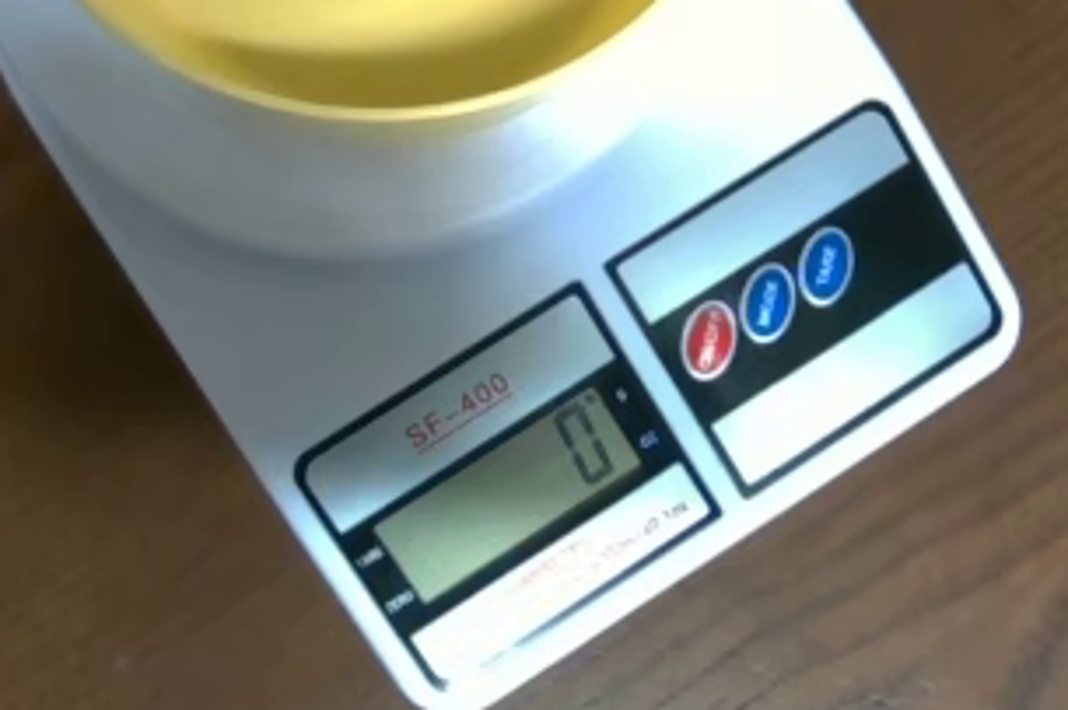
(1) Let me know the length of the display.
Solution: 2.0 inches.
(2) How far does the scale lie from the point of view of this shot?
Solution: 8.8 inches.
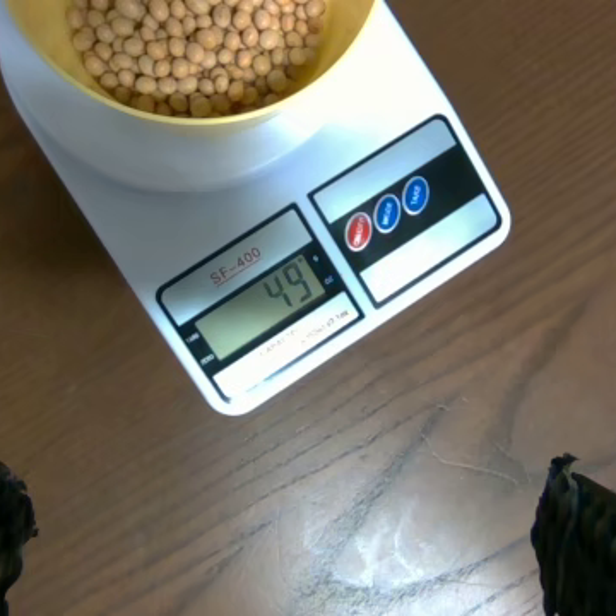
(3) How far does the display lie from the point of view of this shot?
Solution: 8.9 inches.
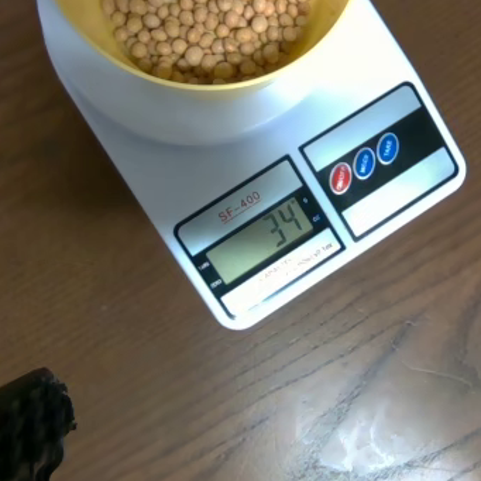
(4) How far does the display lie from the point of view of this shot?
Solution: 8.8 inches.
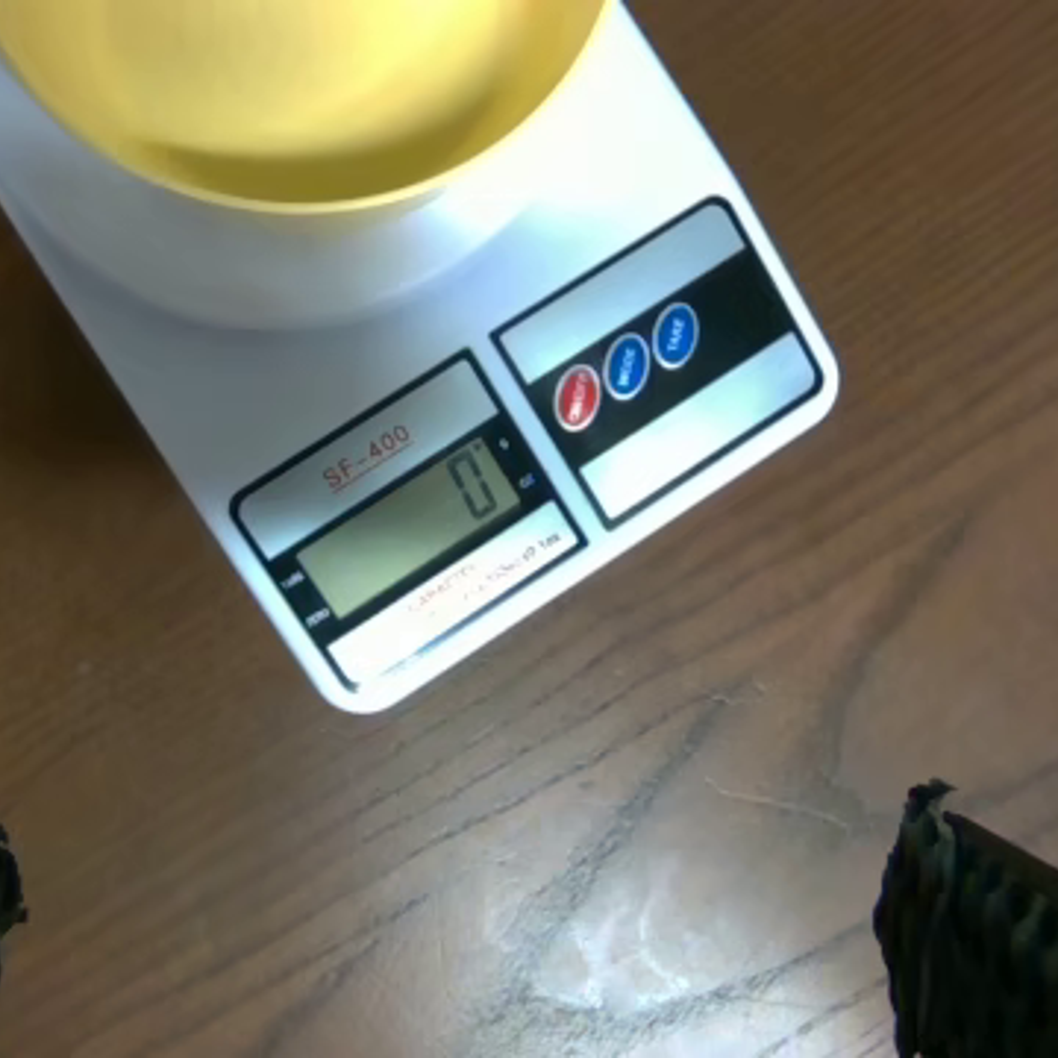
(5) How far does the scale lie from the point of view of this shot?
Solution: 8.8 inches.
